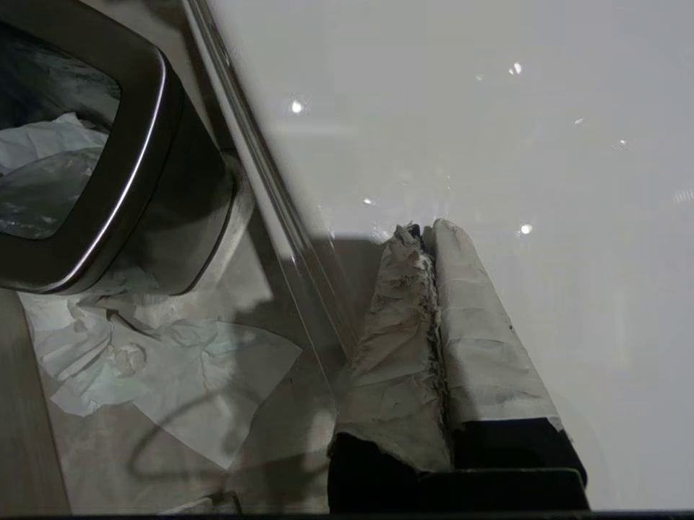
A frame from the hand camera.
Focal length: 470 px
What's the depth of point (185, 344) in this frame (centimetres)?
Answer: 54.3 cm
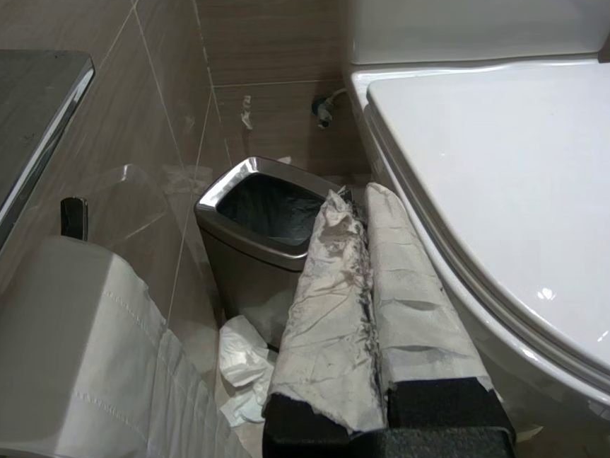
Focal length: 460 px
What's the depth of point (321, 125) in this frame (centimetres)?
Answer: 105.8 cm
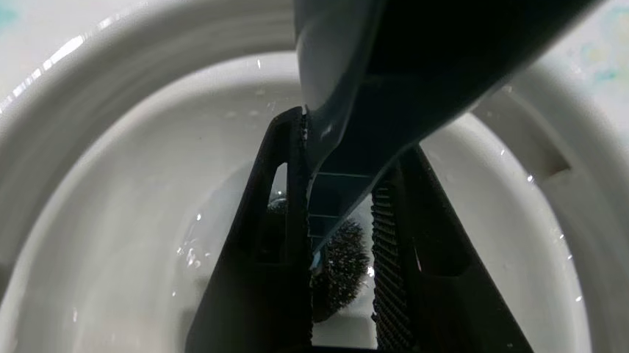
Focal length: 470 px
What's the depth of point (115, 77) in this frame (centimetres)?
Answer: 18.2 cm
